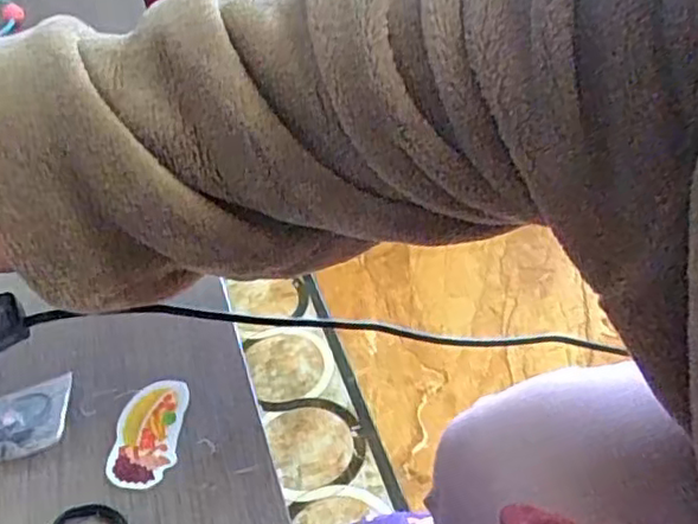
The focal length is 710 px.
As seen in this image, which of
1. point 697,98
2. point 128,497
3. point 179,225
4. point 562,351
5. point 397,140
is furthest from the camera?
point 562,351

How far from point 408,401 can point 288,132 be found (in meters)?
0.698

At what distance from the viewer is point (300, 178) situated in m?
0.276

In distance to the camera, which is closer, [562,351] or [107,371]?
[107,371]

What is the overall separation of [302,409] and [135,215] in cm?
68.1

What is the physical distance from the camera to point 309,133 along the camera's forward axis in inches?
10.74

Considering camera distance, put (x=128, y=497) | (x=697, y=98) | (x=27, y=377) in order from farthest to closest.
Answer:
(x=27, y=377) → (x=128, y=497) → (x=697, y=98)

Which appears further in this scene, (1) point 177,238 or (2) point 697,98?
(1) point 177,238

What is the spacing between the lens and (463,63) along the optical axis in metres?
0.232

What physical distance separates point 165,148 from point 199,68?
3.4cm

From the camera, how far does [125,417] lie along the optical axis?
1.226 feet

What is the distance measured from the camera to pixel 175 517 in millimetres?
329

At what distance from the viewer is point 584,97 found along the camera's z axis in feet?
0.726

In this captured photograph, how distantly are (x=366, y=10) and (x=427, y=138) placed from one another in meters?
0.048

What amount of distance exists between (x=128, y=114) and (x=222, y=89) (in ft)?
0.127

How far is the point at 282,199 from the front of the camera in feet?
0.919

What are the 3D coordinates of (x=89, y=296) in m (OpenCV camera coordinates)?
(-0.107, 0.014, 0.289)

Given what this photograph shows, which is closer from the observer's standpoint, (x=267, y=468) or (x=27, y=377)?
(x=267, y=468)

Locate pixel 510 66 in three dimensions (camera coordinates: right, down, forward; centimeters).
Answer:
(5.0, -6.1, 22.7)

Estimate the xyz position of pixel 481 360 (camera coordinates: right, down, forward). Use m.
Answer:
(0.180, 0.135, 0.974)

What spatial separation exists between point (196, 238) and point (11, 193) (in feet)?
0.235

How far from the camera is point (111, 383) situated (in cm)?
39.1

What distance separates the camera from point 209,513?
1.085ft
